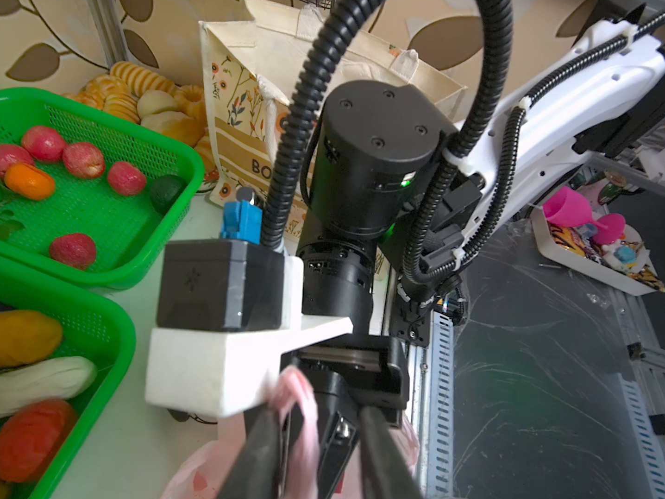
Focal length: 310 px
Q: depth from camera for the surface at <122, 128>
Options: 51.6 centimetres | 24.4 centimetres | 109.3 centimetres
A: 51.6 centimetres
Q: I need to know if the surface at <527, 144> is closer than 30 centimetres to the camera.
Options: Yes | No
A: Yes
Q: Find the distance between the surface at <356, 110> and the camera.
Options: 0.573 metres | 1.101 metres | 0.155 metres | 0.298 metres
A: 0.155 metres
